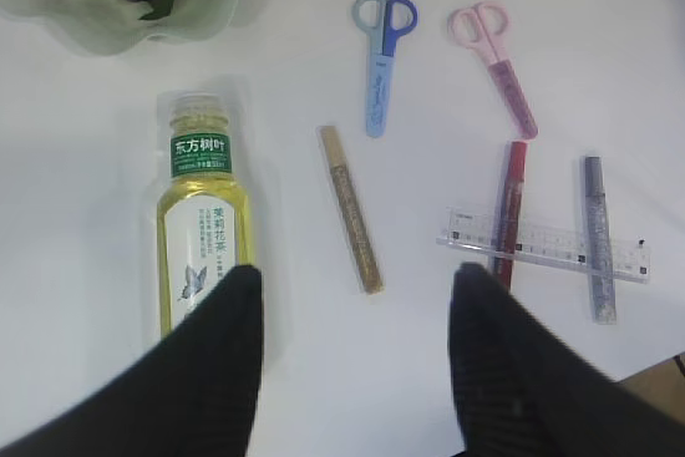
In which direction and by how much should the end effector translate sideways to align with the scissors at (384,35)?
=> 26 millimetres right
What's the approach-axis offset to the scissors at (384,35) from the fingertips?
=> 397 millimetres
Distance from the jaw tips to the bottle at (203,209) along the approach axis?
=> 251 millimetres
Which way to the bottle at (203,209) from the tool tip, left or right?
=> left
